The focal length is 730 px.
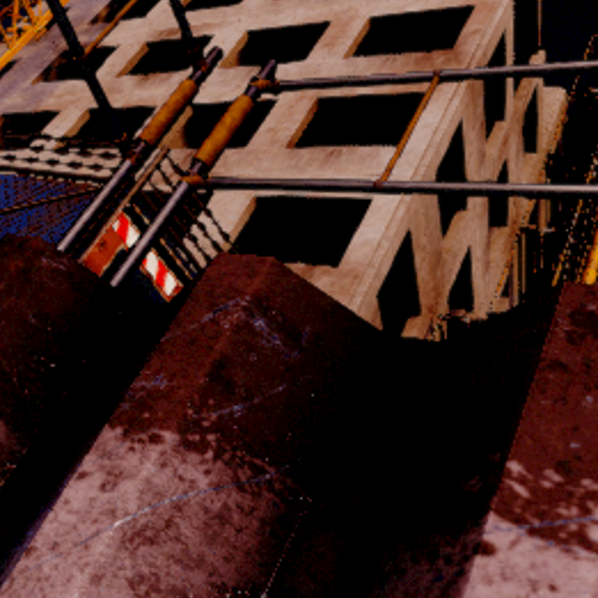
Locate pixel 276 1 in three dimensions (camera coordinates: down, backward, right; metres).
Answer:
(-9.61, -25.60, -1.06)

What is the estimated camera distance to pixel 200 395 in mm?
1005

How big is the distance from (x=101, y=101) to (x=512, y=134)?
2411 centimetres

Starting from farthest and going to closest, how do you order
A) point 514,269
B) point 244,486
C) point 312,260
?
point 514,269
point 312,260
point 244,486

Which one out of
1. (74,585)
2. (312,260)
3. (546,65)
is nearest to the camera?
(74,585)

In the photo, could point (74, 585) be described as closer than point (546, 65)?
Yes

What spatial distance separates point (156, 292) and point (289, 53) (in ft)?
71.8

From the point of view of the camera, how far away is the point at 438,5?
2239 centimetres

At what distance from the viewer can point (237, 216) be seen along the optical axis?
57.7 ft

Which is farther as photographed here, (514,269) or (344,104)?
(514,269)

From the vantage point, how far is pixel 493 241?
86.6 ft

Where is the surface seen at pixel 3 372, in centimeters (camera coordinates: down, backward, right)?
(13, -122, -52)

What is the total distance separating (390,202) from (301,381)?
15821 millimetres

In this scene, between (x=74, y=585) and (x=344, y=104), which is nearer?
(x=74, y=585)

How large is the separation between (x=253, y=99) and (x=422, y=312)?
55.2 ft

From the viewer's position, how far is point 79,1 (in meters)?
31.2

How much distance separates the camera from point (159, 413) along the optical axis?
985 millimetres

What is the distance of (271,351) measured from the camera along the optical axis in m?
1.09

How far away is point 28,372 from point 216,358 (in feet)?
1.36

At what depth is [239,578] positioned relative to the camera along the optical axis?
0.91m

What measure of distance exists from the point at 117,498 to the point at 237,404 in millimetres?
220

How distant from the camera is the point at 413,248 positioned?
17601 mm

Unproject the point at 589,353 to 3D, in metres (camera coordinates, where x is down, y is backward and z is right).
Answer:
(0.07, -0.93, 0.32)
